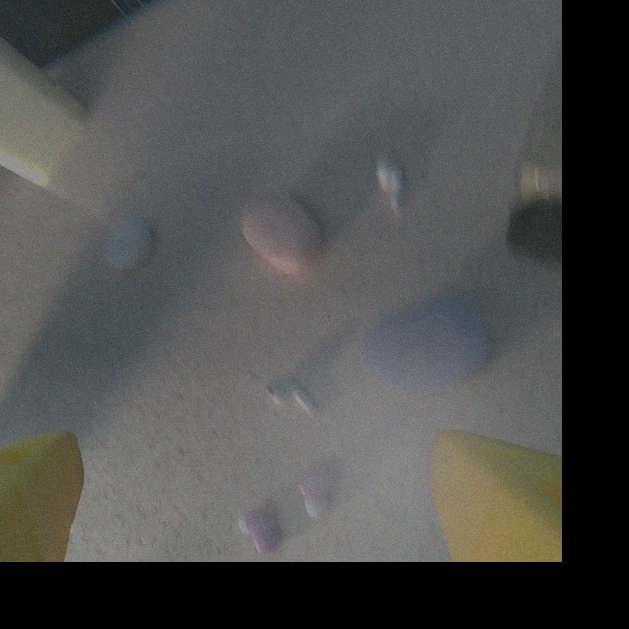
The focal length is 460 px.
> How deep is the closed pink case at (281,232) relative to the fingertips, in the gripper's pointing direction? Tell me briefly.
0.211 m.
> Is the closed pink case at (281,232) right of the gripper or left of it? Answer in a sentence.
It's right for the closed pink case at (281,232).
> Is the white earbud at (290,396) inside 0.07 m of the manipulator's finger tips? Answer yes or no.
no
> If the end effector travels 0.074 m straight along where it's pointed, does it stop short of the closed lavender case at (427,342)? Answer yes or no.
yes
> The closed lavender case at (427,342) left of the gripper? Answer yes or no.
no
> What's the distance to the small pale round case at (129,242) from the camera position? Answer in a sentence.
It's 0.399 m away.
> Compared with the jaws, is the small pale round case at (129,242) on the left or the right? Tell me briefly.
The small pale round case at (129,242)? left.
